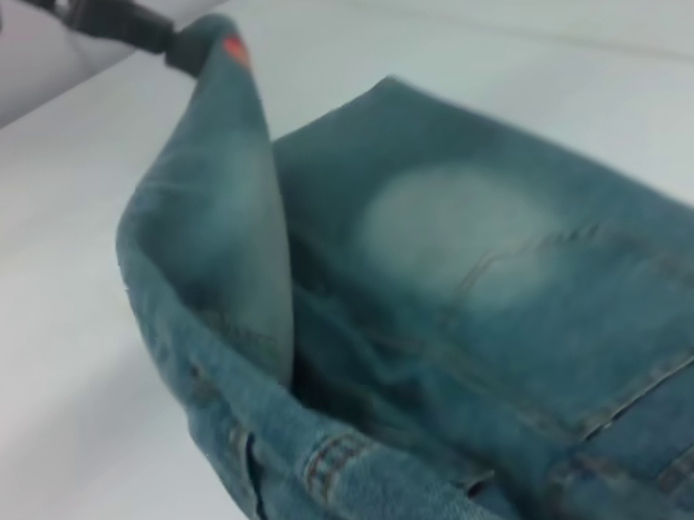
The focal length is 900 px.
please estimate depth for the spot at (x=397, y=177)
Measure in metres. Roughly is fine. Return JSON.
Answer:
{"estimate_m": 0.57}
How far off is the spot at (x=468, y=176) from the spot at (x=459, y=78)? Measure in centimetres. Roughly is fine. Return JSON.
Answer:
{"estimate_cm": 15}
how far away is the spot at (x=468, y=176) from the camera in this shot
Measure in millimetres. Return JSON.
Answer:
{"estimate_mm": 542}
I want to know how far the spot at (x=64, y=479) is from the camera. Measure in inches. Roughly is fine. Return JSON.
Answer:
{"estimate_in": 18}
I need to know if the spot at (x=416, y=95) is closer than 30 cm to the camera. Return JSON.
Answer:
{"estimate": false}
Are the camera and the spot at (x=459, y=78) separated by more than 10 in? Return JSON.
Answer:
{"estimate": true}
